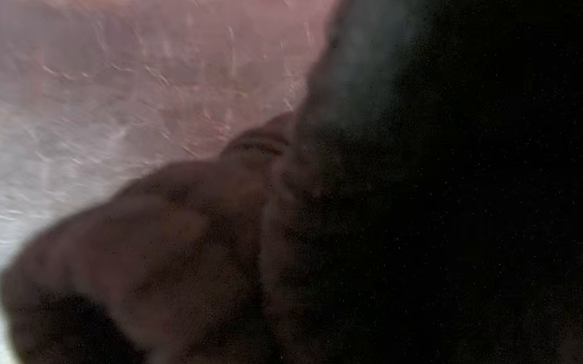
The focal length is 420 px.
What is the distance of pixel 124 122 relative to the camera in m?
0.211

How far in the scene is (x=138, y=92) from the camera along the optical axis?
8.38 inches

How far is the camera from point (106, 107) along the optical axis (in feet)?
0.680

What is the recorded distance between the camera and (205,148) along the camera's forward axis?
8.94 inches

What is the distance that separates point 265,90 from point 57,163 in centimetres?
10.0

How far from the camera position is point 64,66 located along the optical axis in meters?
0.200

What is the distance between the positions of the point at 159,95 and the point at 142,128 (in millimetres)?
17

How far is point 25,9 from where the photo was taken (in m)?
0.194

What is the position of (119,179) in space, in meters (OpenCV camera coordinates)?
(-0.074, 0.000, 0.210)

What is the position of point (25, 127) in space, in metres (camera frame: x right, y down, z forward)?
(-0.102, -0.019, 0.195)

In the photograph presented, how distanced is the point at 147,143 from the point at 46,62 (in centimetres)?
4.6

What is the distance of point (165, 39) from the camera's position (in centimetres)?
21.8

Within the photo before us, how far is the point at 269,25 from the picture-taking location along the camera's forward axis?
24.0cm

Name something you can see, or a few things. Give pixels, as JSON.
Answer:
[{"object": "black shorts", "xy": [495, 232]}]
